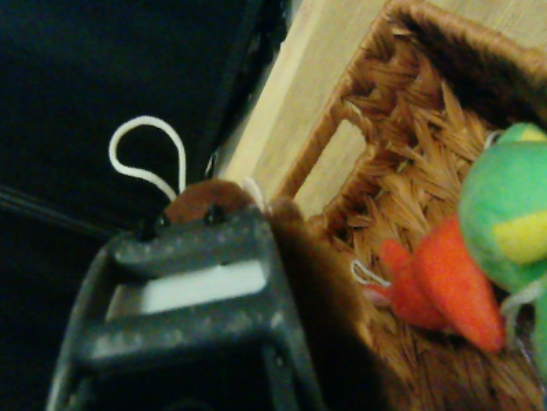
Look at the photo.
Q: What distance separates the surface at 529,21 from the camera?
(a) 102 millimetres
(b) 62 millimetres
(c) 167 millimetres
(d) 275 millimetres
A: (d)
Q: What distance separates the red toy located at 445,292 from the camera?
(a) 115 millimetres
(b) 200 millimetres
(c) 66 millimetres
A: (b)
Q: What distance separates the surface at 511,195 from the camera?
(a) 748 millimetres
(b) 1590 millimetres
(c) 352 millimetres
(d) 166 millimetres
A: (d)
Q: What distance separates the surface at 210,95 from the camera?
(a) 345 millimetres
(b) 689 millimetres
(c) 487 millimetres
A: (b)
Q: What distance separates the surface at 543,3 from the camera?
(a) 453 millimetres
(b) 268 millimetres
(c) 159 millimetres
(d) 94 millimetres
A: (b)
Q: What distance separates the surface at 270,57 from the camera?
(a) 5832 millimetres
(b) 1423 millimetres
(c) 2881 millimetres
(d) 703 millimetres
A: (d)
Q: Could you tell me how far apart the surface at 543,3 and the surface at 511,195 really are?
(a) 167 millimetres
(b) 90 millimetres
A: (a)
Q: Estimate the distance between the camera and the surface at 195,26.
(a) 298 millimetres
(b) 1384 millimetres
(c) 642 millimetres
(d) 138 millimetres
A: (c)
